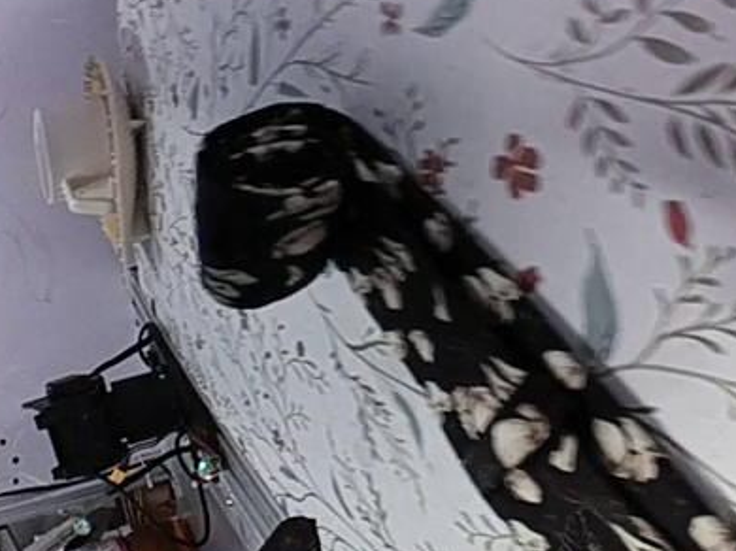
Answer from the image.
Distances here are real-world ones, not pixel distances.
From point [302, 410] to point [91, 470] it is 0.316 m.
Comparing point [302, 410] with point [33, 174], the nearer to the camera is point [302, 410].
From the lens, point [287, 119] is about 0.219 m away.
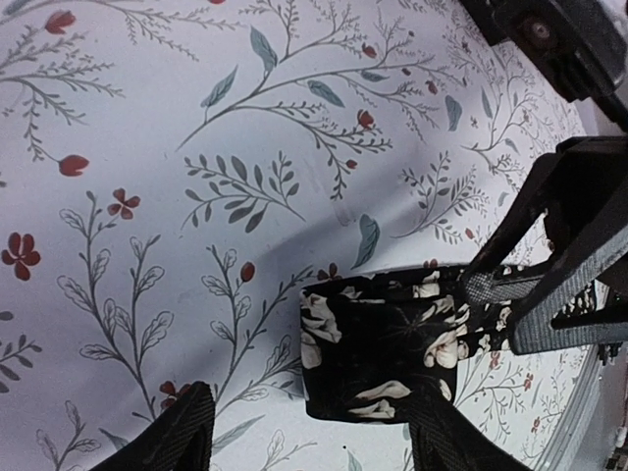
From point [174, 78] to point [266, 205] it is 0.070 m.
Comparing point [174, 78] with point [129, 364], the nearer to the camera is point [129, 364].
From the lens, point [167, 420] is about 0.068 m away.
